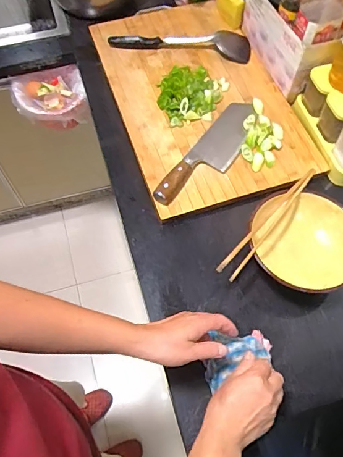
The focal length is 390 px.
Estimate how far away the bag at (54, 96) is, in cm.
97.3
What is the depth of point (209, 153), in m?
0.73
